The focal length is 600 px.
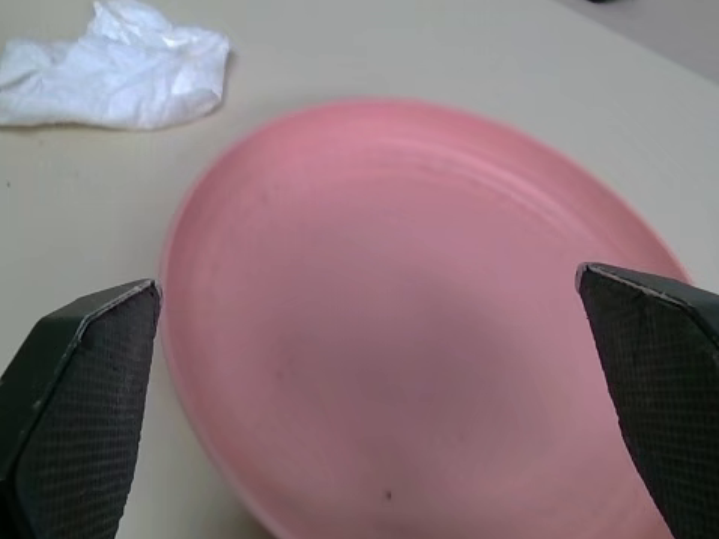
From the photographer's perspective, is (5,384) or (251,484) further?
(251,484)

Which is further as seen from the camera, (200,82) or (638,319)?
(200,82)

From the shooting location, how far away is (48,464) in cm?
6.1

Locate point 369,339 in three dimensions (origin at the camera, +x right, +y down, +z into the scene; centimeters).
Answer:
(0.3, 2.4, 20.4)

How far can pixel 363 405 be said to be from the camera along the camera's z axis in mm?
187

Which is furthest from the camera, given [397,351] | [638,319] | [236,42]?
[236,42]

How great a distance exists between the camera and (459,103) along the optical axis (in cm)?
31.4

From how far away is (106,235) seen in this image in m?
0.204

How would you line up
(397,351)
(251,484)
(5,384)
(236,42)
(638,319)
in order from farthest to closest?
(236,42) → (397,351) → (251,484) → (638,319) → (5,384)

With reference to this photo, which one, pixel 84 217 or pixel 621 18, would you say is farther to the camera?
pixel 621 18

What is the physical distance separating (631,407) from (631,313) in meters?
0.014

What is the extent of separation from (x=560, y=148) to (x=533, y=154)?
2.43 inches

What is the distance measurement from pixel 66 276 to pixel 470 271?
5.86 inches

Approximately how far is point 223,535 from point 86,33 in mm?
227

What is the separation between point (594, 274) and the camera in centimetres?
10.2

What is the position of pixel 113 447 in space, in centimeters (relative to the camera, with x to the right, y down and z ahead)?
(-3.3, 2.4, 7.7)

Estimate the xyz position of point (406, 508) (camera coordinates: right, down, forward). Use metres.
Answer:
(0.013, 0.067, 0.170)

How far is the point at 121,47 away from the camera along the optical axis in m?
0.252

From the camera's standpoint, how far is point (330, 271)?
0.217 metres

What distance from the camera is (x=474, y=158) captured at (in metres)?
0.264

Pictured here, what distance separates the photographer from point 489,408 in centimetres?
19.9

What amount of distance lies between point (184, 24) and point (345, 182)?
0.419 feet

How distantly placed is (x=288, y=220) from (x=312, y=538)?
11.5cm
